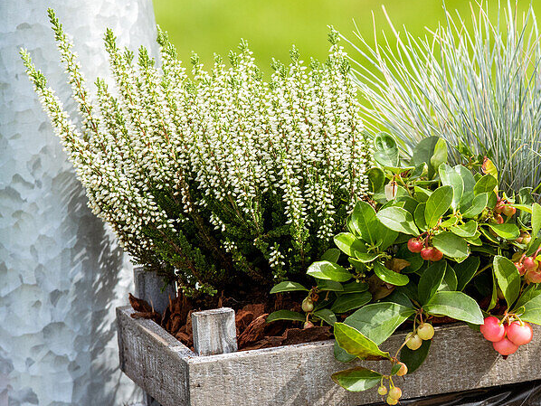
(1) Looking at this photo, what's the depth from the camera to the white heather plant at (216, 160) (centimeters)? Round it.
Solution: 96 cm or so.
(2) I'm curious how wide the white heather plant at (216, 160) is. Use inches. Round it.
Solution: I'd put it at 8 in.
